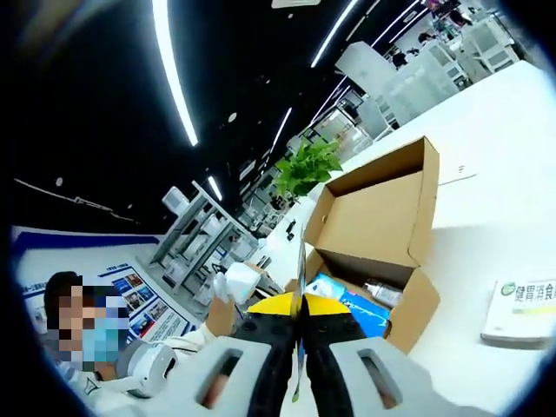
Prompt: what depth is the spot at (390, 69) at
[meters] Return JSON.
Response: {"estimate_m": 3.049}

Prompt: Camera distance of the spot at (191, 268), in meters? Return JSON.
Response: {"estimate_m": 2.221}

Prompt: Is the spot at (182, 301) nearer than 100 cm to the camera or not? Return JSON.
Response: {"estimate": false}

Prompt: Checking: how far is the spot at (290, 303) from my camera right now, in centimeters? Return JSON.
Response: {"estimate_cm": 9.2}

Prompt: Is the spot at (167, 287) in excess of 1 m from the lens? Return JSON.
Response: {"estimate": true}

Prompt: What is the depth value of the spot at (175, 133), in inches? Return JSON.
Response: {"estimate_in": 89.2}

